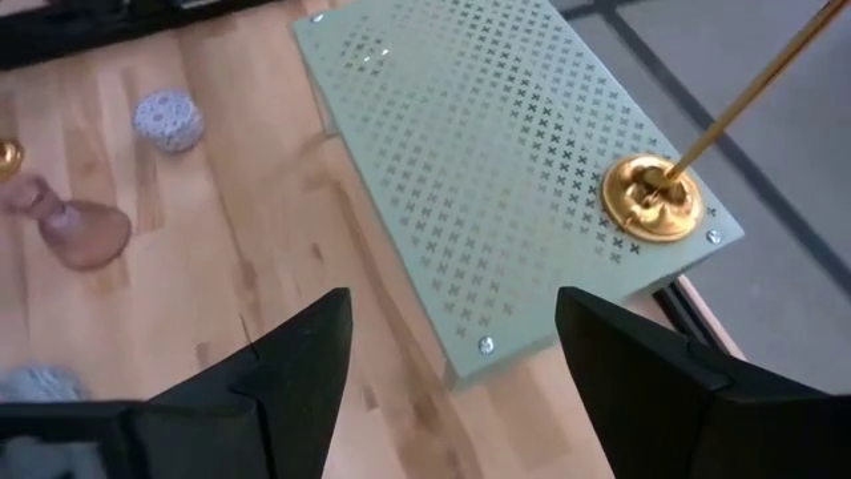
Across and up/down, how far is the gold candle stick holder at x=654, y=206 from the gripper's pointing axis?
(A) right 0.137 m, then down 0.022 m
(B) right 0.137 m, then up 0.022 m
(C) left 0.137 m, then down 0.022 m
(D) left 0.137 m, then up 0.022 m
A
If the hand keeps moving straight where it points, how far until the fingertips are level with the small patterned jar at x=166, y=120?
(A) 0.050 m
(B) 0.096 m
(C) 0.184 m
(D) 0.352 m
D
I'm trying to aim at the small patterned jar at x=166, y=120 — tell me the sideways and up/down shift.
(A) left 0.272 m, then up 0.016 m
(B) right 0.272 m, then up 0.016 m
A
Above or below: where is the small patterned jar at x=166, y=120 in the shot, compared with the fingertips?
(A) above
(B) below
A
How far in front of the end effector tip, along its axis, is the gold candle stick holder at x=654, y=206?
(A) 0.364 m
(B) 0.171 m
B
